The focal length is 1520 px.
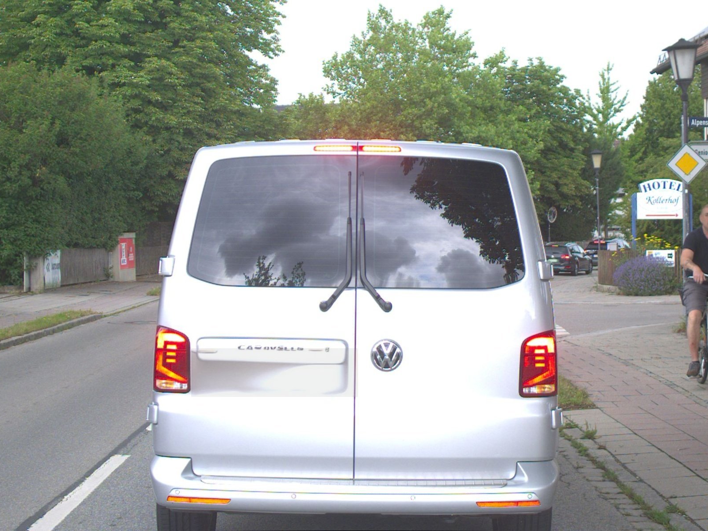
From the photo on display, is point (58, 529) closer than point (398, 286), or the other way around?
point (398, 286)

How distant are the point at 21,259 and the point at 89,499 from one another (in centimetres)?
3014

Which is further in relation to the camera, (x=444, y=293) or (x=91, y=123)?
(x=91, y=123)

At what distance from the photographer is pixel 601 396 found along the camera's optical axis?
1431 centimetres

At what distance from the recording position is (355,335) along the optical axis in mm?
6391

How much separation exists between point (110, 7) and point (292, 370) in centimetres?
4604

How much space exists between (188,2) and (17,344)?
3146cm

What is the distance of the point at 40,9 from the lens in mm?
50395

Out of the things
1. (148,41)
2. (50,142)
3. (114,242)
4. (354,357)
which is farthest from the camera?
(148,41)

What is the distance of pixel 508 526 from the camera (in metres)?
6.46

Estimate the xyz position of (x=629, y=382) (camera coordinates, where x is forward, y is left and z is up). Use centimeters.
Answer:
(1541, -280, -117)

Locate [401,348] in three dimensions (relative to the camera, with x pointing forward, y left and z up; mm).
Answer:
(6393, -199, -345)

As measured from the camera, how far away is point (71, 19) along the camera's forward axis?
49583 millimetres

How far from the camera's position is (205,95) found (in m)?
50.8

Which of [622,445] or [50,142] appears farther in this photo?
[50,142]

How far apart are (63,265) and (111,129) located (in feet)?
12.6

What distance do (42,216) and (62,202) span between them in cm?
71

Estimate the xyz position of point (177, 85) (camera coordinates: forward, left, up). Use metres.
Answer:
(50.02, 5.83, 5.91)

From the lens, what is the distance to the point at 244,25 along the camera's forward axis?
2053 inches

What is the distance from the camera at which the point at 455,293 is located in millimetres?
6379

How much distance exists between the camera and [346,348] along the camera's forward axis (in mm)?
6411

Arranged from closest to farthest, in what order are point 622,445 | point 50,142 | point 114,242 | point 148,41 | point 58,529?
point 58,529 < point 622,445 < point 50,142 < point 114,242 < point 148,41

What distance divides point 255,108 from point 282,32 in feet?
13.2
